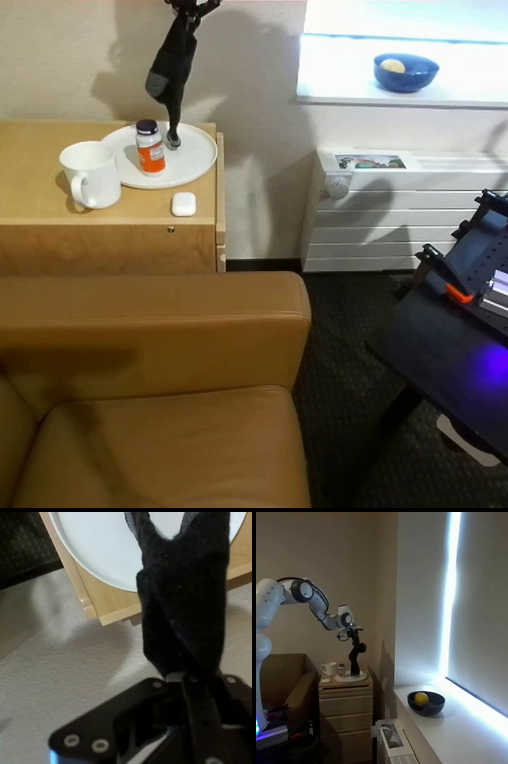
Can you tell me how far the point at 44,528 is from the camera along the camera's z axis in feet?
3.313

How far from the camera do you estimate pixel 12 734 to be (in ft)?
1.492

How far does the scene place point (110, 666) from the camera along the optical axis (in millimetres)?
518

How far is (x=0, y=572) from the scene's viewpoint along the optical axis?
1.075m

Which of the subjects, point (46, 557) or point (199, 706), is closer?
point (199, 706)

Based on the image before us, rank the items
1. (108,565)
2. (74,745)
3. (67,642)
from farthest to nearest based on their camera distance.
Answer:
(67,642)
(108,565)
(74,745)

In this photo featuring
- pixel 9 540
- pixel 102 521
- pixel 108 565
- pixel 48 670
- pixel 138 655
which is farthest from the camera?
pixel 9 540

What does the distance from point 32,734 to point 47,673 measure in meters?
0.141

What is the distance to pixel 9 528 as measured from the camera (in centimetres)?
98.9

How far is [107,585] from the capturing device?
0.393 m

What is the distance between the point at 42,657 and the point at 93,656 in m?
0.128

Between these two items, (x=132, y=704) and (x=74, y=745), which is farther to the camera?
(x=132, y=704)

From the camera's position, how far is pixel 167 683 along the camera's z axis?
12.6 cm

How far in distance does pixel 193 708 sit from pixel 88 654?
1.591ft

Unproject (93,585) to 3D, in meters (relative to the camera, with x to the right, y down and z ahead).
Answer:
(-0.047, -0.078, 0.389)

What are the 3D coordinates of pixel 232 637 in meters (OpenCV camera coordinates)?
(0.203, -0.001, 0.469)

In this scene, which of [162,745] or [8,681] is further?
[8,681]

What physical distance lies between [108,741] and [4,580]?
3.640 ft

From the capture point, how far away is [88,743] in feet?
0.279

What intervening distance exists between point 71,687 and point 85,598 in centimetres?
18.1

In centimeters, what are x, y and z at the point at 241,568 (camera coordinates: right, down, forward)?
(19.7, -11.8, 42.0)

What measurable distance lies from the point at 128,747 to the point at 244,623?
0.456m

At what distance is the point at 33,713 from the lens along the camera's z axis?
0.478 m
